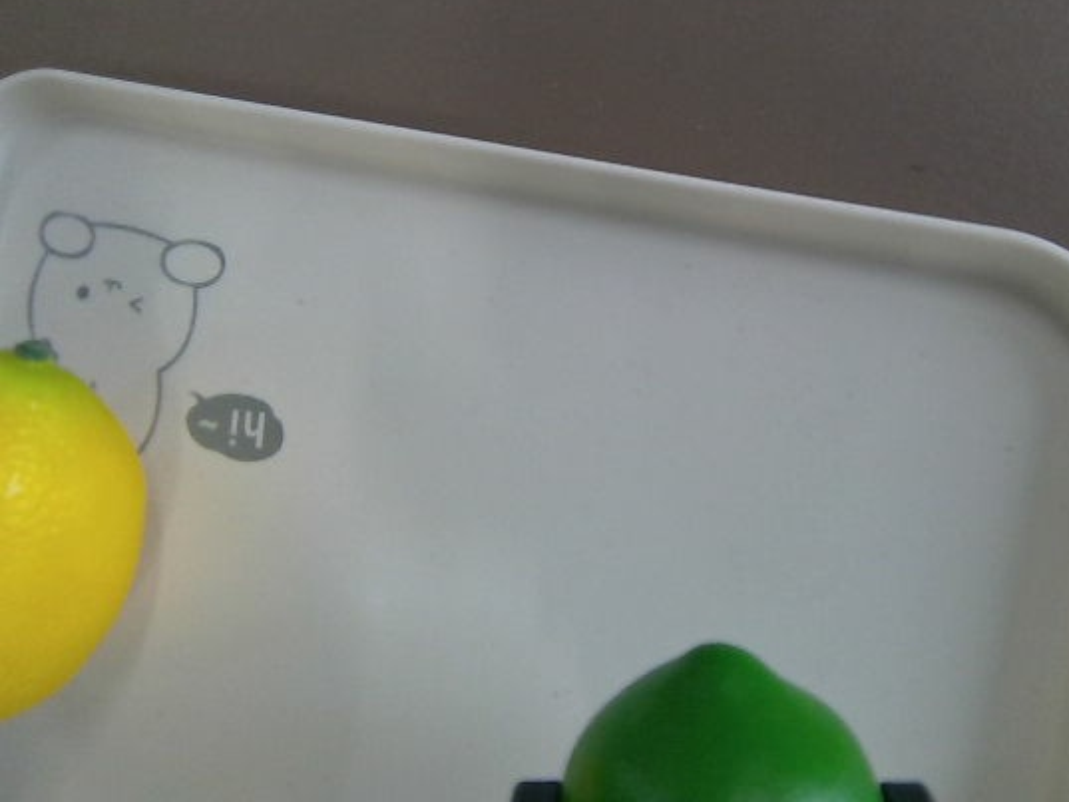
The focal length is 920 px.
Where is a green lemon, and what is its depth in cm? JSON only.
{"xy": [721, 731], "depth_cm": 12.9}
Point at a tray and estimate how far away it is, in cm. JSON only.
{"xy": [600, 446], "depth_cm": 21.1}
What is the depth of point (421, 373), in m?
0.223
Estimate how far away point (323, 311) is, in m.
0.231
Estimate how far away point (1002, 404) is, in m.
0.192
